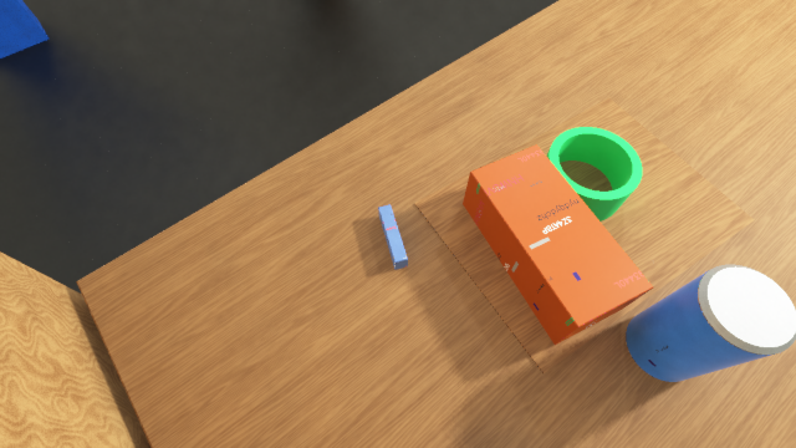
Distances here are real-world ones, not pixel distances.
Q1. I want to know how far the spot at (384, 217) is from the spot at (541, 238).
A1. 6.3 in.

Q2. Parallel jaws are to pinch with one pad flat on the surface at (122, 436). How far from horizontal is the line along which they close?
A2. 0 degrees.

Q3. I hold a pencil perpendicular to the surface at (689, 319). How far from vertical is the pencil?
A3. 90 degrees.

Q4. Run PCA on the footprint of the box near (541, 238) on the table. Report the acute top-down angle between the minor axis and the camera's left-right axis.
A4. 25 degrees.

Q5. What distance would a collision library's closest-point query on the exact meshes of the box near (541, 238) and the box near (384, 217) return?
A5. 3.2 in.

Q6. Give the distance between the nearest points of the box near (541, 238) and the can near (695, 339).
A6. 0.5 in.

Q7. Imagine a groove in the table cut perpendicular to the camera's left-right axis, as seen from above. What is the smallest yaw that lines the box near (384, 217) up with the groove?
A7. 15 degrees.

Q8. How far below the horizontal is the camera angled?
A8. 61 degrees.

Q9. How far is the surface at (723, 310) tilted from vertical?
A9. 90 degrees.

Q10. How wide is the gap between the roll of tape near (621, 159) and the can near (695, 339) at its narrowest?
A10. 4.1 in.

